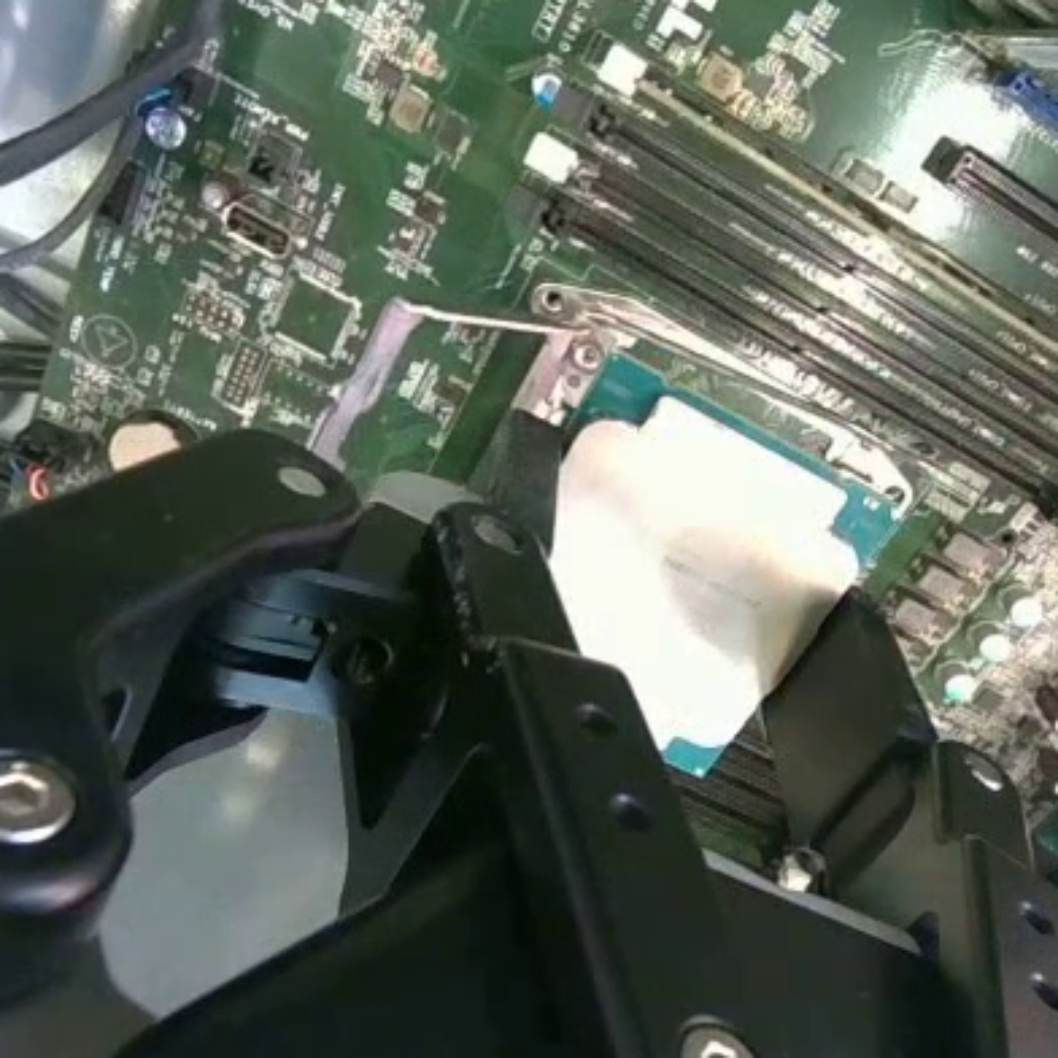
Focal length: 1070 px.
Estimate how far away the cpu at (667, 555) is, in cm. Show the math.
Actual size ≈ 4.0 cm
Edges: (559, 471), (793, 654)
Size in the image = √((793 − 559)² + (654 − 471)²) = 297 px
Depth = focal length × actual size / size in the image = 1070 × 4.0 / 297 = 14.4 cm
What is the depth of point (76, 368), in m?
0.25
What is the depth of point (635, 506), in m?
0.14
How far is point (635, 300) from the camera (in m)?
0.24
